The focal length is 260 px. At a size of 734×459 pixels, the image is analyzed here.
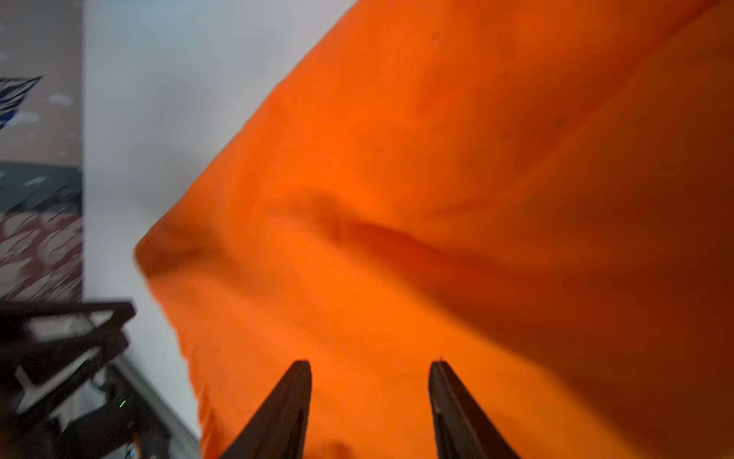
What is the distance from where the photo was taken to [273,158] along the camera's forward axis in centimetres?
19.2

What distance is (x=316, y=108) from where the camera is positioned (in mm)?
172

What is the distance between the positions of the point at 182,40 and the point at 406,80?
0.290 meters

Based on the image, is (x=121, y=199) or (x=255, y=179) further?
(x=121, y=199)

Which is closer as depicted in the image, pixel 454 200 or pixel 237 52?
pixel 454 200

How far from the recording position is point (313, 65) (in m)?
0.179

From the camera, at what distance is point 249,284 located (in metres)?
0.210

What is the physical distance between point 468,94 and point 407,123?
0.105ft

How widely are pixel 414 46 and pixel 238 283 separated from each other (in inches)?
8.11

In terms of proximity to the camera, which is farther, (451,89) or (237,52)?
(237,52)

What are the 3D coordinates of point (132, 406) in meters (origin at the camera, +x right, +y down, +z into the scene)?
(-0.347, 0.246, 0.379)

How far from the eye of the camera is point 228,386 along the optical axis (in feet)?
0.835

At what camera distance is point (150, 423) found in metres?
0.358

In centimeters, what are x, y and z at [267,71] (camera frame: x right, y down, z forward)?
(-8.3, -12.2, 21.6)

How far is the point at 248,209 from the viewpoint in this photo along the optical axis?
0.206 m

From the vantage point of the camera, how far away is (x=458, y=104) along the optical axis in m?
0.128

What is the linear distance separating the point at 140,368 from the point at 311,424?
364 millimetres

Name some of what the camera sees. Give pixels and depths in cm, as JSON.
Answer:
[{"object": "fabric", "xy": [437, 198], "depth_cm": 13.8}]
